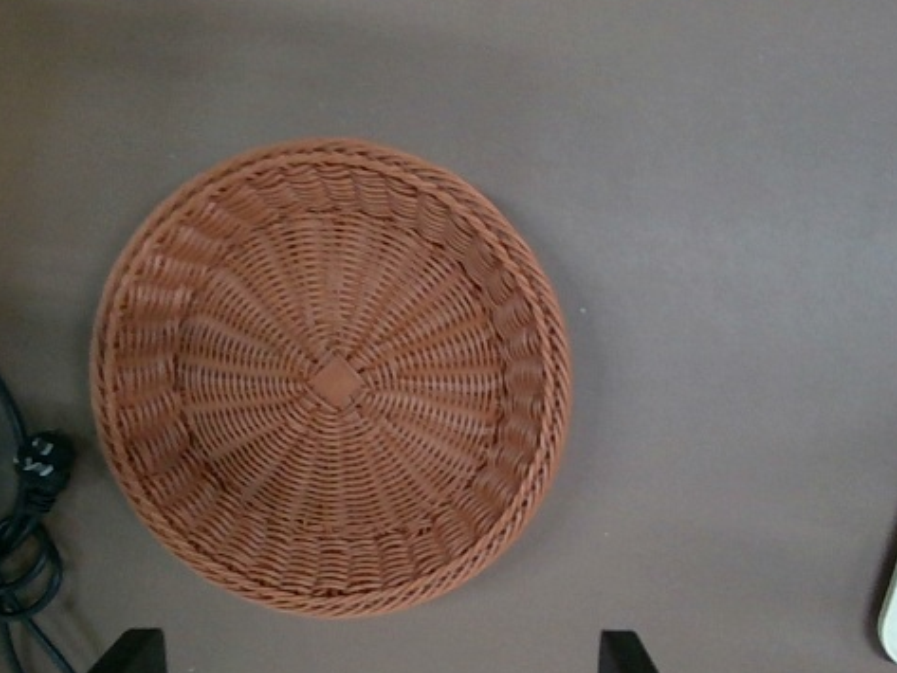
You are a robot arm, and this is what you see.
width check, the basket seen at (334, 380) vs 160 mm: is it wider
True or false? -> true
